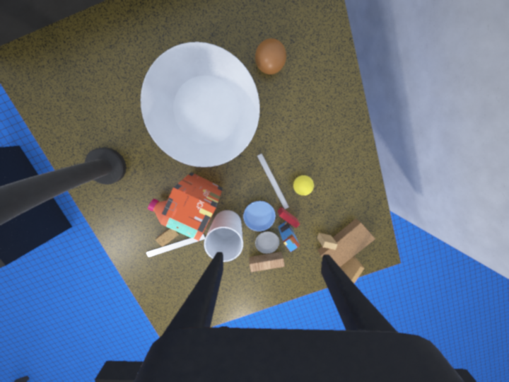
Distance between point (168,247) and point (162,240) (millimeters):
35 millimetres
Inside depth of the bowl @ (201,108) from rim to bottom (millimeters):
71 millimetres
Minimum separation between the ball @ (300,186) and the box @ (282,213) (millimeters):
58 millimetres
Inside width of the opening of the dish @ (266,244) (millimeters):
64 millimetres
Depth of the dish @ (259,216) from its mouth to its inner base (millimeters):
16 millimetres
